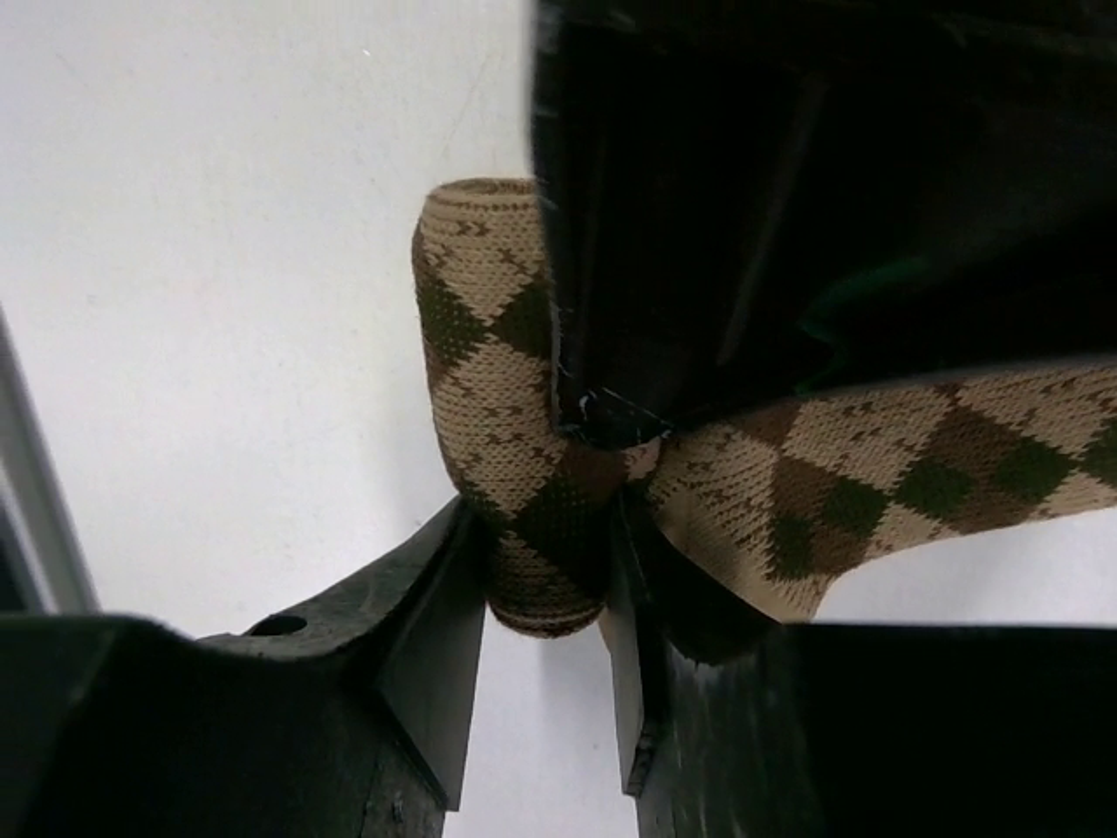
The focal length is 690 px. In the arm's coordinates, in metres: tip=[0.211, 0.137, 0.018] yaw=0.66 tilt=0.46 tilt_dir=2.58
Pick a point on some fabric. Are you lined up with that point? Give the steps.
Fabric: at (786, 496)
Where the gripper would land: (548, 500)
Offset right in the image ≈ 0.049 m
Offset up in the image ≈ 0.009 m
Image right, in the arm's axes = (cos(yaw), sin(yaw)) = (cos(0.66), sin(0.66)) = (0.790, 0.613)
Image up, in the arm's axes = (-sin(yaw), cos(yaw)) = (-0.613, 0.790)
Move = offset right × image right + offset up × image up = 0.049 × (0.790, 0.613) + 0.009 × (-0.613, 0.790) = (0.033, 0.037) m
Target = tip + move = (0.211, 0.137) + (0.033, 0.037) = (0.244, 0.174) m
Length of the move = √(0.033² + 0.037²) = 0.050 m
Lined up (within 0.02 m)? 0.050 ≥ 0.02, so no
